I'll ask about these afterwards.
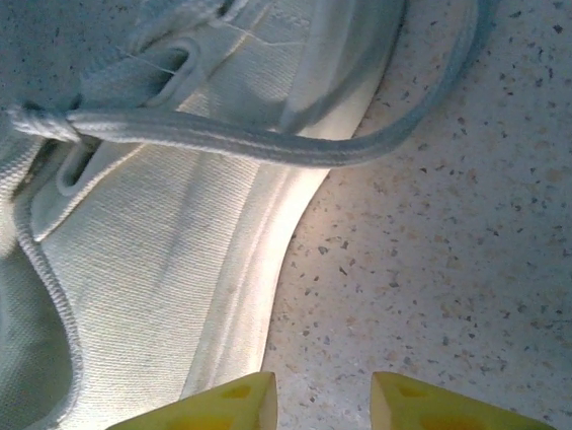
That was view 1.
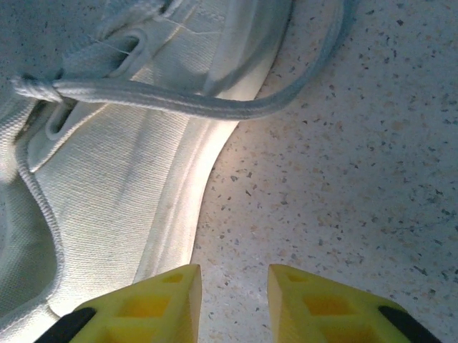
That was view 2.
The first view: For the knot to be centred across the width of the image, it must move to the right.
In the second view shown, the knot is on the left.
